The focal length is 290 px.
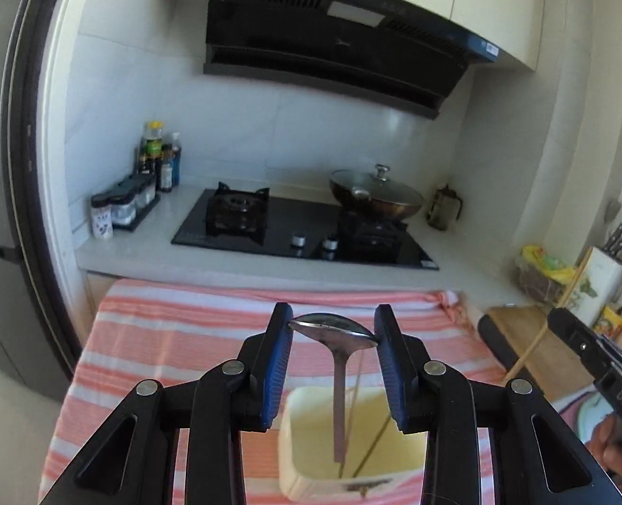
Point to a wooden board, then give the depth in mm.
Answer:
(543,346), 505 mm

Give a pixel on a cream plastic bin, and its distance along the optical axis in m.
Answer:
(315, 484), 0.227 m

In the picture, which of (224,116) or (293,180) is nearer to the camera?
(224,116)

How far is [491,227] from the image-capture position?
903mm

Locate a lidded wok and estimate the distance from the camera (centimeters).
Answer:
(377, 199), 76.9 centimeters

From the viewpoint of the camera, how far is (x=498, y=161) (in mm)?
864

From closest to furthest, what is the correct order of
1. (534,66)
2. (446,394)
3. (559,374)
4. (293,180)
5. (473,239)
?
1. (446,394)
2. (559,374)
3. (534,66)
4. (473,239)
5. (293,180)

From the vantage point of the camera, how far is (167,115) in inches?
36.47

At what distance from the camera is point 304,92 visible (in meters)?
0.97

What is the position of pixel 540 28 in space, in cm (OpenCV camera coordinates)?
(77.4, -76.6, 53.6)

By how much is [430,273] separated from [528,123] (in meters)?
0.62

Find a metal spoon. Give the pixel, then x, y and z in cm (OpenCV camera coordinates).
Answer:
(334, 332), at (0.9, 3.1, 11.0)

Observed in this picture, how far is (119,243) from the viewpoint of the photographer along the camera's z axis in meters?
0.62

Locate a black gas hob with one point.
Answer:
[296, 228]

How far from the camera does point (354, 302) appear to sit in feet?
2.15

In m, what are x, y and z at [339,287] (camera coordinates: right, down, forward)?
(0.064, 0.081, 0.673)

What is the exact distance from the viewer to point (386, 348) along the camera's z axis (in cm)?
9.5

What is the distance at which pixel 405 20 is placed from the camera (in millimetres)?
574

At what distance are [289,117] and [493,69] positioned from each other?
85.6 cm

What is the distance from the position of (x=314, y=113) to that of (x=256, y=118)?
0.22 meters

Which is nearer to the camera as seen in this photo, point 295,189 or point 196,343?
point 196,343

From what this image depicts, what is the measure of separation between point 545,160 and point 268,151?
0.99 metres
